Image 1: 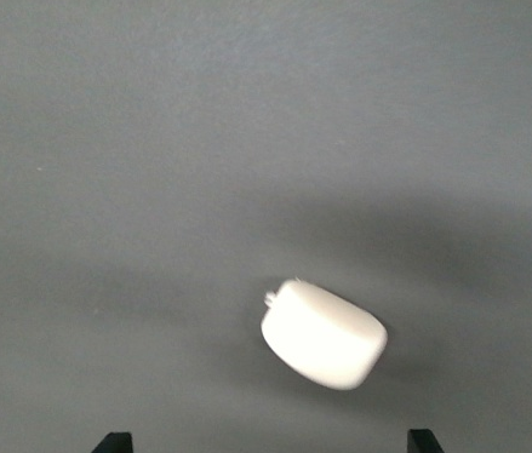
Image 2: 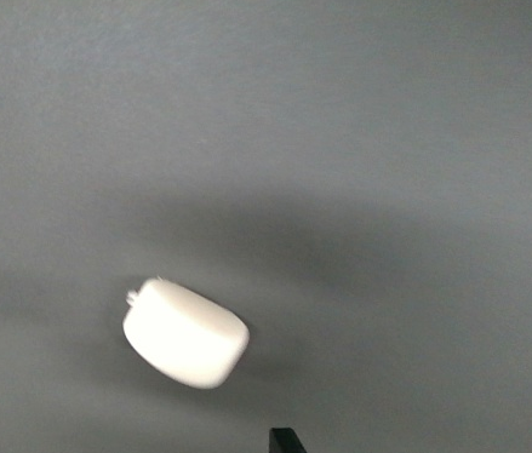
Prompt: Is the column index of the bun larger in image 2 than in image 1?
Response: No.

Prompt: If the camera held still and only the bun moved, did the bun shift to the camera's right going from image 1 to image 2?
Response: No.

